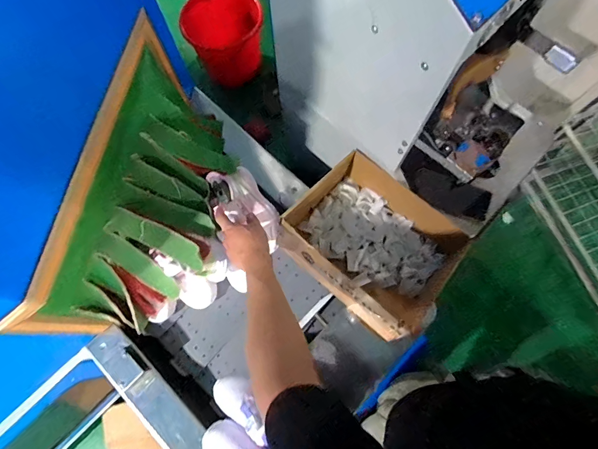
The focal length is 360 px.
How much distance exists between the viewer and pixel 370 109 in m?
0.655

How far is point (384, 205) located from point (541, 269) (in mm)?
1203

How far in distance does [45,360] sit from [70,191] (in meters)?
1.179

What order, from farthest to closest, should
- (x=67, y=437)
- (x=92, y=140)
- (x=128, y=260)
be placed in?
1. (x=67, y=437)
2. (x=128, y=260)
3. (x=92, y=140)

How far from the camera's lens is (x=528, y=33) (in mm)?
703

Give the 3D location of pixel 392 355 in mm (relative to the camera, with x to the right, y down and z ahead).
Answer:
(207, 290, 789)

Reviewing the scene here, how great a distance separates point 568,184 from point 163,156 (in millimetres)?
1490

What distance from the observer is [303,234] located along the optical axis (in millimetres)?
780

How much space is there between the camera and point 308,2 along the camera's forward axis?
56.2 cm

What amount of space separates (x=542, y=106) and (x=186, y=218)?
1316 mm

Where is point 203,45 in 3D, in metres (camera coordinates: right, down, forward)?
(-0.443, -0.830, 1.662)

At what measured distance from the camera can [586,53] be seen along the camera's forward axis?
103.6cm

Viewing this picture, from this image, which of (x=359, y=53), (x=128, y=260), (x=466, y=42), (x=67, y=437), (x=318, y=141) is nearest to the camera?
(x=466, y=42)

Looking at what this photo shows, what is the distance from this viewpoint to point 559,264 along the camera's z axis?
1.552 metres

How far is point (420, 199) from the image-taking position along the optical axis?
76.2 cm

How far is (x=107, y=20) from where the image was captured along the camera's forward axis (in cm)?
62.8

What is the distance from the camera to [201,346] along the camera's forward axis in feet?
2.706

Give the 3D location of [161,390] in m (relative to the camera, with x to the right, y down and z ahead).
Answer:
(-0.286, 0.345, 0.745)

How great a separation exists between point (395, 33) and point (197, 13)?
140.9 centimetres

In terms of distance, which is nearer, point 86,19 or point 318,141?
point 86,19

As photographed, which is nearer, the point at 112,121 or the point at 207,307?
the point at 112,121

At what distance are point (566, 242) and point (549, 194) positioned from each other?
0.191m
